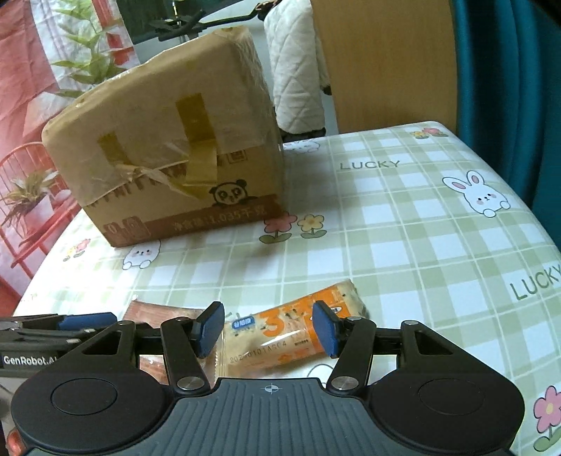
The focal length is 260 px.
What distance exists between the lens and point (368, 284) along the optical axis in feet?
0.808

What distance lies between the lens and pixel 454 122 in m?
0.473

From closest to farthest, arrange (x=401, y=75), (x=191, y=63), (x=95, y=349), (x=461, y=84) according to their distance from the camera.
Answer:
(x=95, y=349) → (x=191, y=63) → (x=461, y=84) → (x=401, y=75)

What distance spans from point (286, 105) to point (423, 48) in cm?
52.8

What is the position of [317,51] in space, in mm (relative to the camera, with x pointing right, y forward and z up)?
(144, 681, 629)

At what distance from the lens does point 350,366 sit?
64 mm

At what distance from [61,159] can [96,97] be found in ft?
0.422

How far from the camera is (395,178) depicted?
356 mm

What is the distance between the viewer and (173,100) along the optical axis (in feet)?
0.777

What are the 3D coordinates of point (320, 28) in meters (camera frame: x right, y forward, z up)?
(0.120, 0.486, 0.540)

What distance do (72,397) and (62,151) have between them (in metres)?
0.382

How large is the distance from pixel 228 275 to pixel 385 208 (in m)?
0.215

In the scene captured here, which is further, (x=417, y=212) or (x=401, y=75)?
(x=401, y=75)

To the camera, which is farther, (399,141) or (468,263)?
(399,141)

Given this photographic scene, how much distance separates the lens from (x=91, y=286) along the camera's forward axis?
1.186 ft

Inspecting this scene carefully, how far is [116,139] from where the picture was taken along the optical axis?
26.4 cm

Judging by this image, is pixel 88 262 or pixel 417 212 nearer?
pixel 417 212

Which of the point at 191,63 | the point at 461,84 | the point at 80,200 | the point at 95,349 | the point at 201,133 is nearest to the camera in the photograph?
the point at 95,349

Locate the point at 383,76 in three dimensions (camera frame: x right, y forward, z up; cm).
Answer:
(26.9, 50.4, 41.0)

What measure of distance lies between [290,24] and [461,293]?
85.9 centimetres

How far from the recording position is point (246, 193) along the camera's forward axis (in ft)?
1.078

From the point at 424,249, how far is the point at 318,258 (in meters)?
0.122

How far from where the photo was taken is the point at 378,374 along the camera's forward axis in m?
0.171
